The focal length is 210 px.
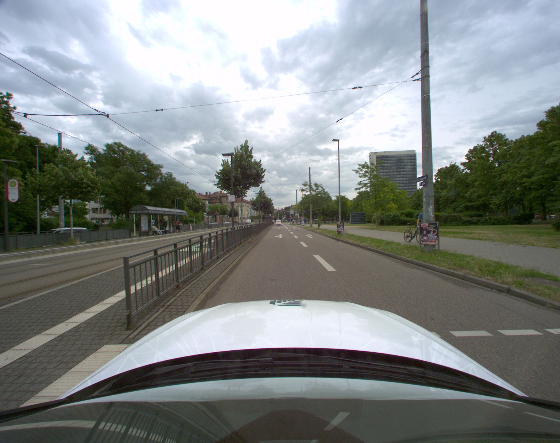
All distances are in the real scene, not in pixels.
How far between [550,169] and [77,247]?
117 feet

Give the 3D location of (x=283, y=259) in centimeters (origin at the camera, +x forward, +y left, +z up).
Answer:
(794, 1, -145)

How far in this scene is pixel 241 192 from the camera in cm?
1393

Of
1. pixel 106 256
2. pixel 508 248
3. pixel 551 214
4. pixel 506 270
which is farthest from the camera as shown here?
pixel 551 214

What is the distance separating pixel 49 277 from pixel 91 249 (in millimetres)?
7551

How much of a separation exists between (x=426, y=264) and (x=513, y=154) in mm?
33706

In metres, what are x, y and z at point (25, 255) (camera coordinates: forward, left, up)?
(9.18, 11.33, -1.51)

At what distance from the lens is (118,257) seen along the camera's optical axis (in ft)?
31.2

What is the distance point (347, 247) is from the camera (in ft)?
37.4

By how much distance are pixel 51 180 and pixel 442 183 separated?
78.7 m

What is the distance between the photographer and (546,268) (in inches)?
212

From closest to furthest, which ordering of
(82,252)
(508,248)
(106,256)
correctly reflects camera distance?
(508,248), (106,256), (82,252)

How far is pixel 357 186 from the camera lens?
2776 centimetres

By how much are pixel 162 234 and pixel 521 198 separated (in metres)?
42.3

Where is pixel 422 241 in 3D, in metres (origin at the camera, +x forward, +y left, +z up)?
(8.69, -5.77, -0.89)

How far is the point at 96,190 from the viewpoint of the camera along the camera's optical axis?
13.4m

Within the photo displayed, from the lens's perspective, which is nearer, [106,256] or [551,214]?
[106,256]

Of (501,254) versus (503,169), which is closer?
(501,254)

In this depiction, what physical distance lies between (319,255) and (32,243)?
16.0 metres

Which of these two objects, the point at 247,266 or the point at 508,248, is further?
the point at 508,248

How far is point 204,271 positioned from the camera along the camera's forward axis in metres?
5.50

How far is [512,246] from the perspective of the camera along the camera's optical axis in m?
8.63

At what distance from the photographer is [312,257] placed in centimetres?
830
